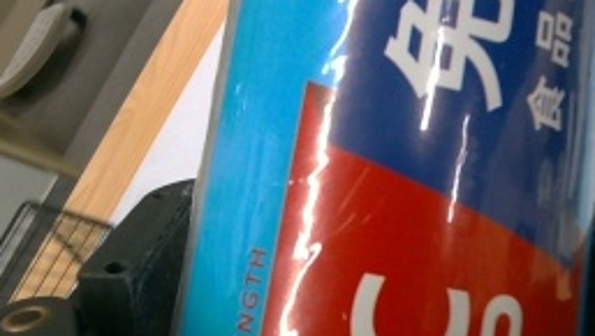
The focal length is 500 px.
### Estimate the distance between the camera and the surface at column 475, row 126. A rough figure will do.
about 0.06 meters

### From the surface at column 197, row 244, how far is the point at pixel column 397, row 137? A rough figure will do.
about 0.03 meters

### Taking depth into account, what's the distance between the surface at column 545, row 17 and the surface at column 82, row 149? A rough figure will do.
about 1.45 meters

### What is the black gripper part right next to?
the shiny printed package

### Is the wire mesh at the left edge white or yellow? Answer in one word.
Black

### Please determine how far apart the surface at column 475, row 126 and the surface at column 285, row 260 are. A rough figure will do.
about 0.03 meters

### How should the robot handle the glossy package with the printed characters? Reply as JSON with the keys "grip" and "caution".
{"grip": "hold it evenly from both sides with gentle pressure", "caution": "the shiny surface may be slippery, so avoid squeezing hard or jerking it"}

